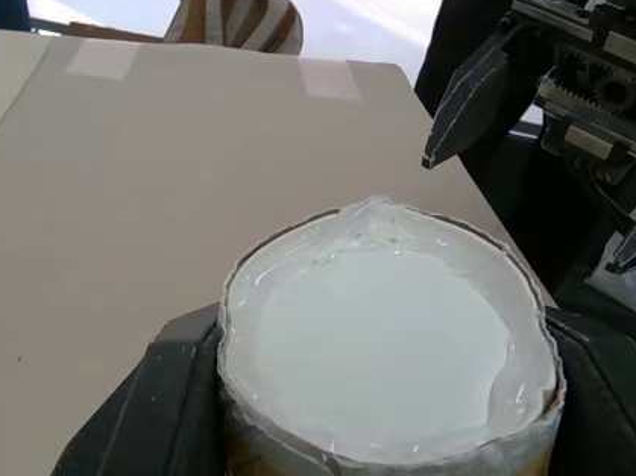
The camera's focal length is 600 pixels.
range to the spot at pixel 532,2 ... 0.223 meters.
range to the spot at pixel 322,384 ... 0.075 meters.
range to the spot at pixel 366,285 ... 0.089 meters.
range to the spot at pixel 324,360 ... 0.078 meters.
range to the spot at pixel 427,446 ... 0.066 meters.
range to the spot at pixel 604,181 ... 0.223 meters.
